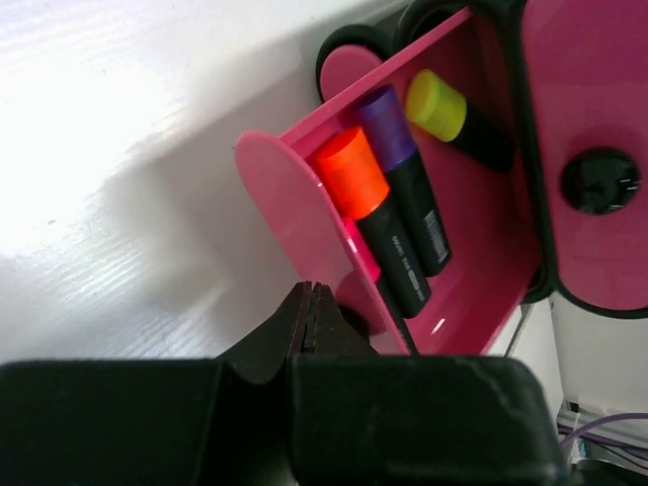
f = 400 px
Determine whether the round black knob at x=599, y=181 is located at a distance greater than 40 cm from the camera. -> No
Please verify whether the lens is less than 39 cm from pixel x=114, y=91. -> Yes
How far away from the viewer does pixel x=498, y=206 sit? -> Around 27.3 cm
